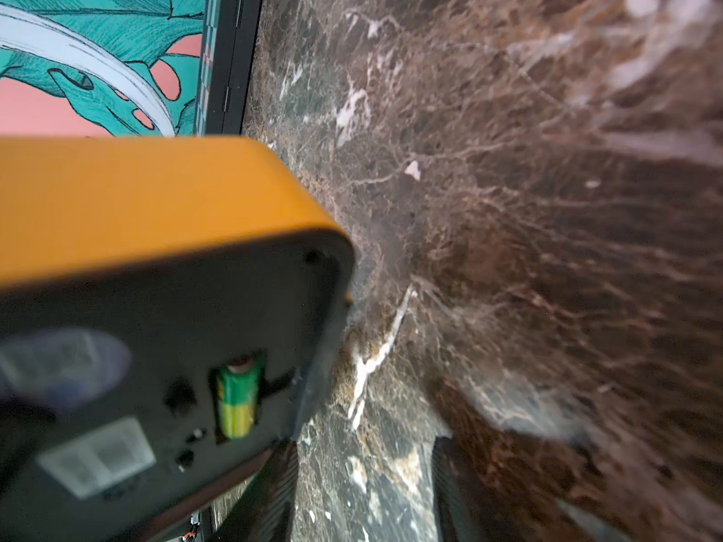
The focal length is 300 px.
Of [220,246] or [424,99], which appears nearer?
[220,246]

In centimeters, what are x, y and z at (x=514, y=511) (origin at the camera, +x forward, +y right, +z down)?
(7.7, 3.9, 5.8)

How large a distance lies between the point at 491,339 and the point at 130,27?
582mm

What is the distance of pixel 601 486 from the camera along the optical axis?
0.06 m

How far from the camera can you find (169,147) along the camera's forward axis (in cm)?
6.7

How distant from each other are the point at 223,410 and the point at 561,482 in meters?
0.09

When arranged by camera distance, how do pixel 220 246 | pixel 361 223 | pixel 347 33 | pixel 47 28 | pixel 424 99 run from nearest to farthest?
pixel 220 246 → pixel 424 99 → pixel 361 223 → pixel 347 33 → pixel 47 28

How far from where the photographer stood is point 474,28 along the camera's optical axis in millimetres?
96

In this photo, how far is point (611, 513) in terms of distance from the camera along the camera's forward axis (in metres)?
0.06

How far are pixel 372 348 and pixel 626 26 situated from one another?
114 millimetres

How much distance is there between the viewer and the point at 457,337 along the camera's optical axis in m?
0.10

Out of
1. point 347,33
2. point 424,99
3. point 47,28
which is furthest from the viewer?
point 47,28

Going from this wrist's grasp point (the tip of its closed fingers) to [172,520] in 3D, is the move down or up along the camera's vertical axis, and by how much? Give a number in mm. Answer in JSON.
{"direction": "down", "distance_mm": 29}

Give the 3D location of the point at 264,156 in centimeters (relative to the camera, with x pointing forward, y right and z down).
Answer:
(8.2, -2.6, -2.8)

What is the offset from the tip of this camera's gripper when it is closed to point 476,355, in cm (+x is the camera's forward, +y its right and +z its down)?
(-0.5, 3.3, -3.0)

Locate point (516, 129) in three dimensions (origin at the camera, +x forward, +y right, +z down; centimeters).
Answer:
(8.3, 4.2, -3.6)

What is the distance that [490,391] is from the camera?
8.4cm

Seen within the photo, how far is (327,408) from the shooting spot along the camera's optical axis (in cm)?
15.8

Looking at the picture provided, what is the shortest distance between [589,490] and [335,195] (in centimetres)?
14.3

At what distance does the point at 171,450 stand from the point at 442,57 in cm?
14.2

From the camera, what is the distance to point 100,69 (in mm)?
421

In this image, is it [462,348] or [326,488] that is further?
[326,488]

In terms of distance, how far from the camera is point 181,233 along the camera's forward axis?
0.05 m

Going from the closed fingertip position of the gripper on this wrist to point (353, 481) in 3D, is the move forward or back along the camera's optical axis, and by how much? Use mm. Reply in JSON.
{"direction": "forward", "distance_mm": 41}

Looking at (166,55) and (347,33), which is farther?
(166,55)

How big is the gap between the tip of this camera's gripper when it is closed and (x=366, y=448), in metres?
0.04

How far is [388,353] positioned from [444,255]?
0.145 ft
